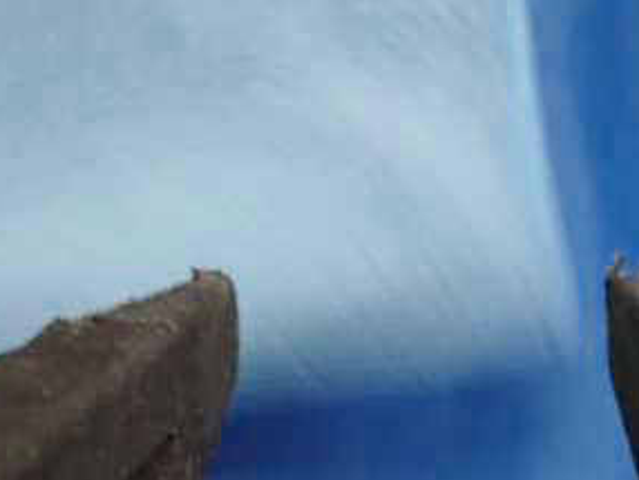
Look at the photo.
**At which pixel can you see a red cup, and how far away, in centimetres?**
Can't see any red cup.

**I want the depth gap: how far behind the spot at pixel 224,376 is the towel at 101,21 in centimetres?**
7.1 cm.

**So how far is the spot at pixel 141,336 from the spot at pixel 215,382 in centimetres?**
2.3 cm.

